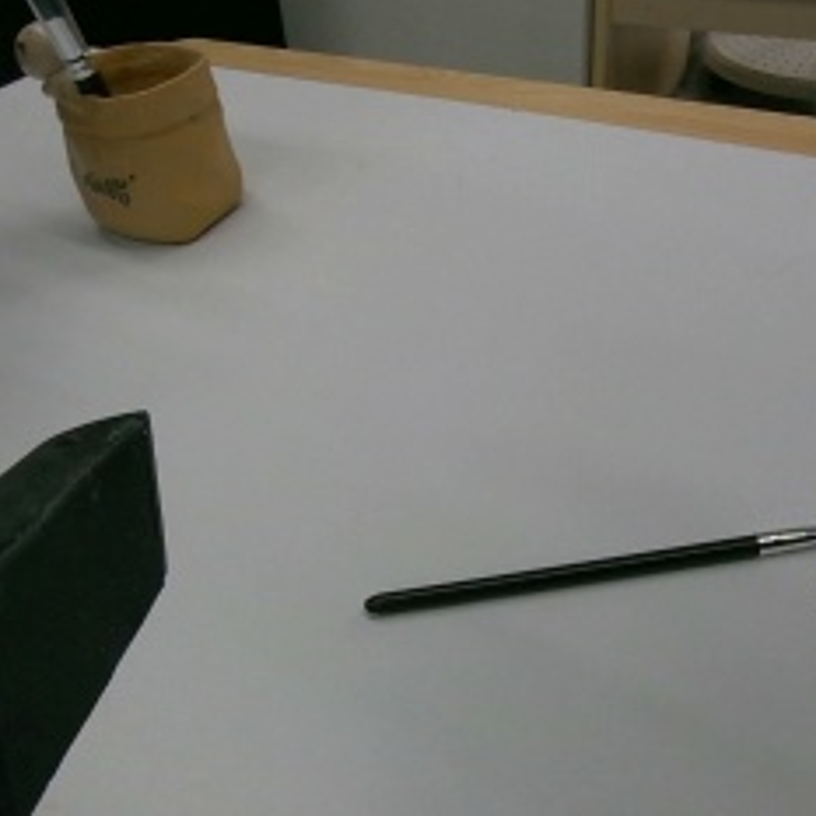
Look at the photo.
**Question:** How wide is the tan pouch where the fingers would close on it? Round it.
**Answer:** approx. 8 cm

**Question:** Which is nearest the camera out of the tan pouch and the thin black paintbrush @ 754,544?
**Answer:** the thin black paintbrush

